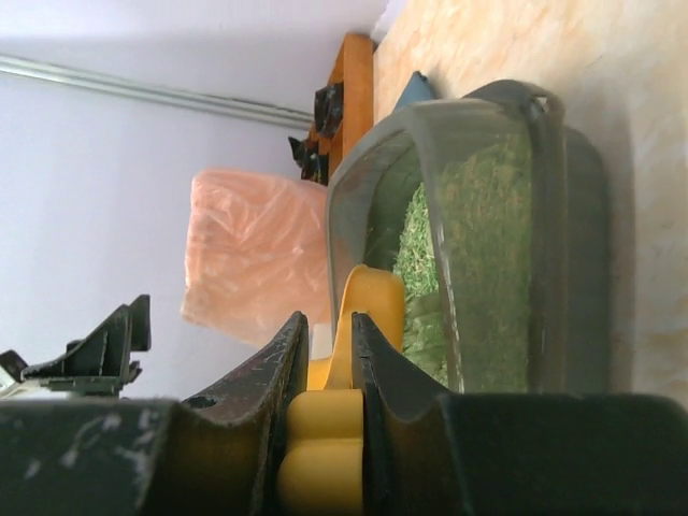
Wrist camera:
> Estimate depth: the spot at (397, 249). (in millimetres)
Around 429 mm.
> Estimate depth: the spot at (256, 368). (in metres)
Around 0.090 m.
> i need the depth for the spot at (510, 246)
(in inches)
Around 7.7 in.
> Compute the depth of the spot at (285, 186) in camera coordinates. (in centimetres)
Around 56.5 cm.
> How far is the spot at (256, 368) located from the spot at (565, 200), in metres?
Around 0.162 m.
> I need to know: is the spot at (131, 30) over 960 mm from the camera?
No.
